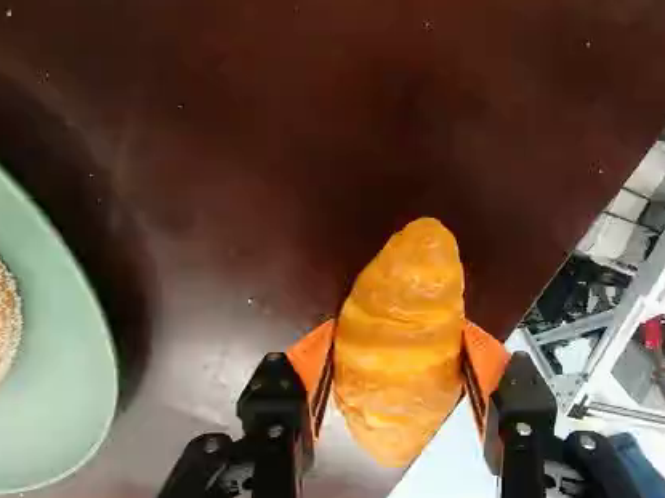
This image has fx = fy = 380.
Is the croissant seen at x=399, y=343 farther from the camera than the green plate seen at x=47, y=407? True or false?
false
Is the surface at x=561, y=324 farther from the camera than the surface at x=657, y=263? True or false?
true
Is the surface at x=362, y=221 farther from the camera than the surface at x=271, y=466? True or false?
true
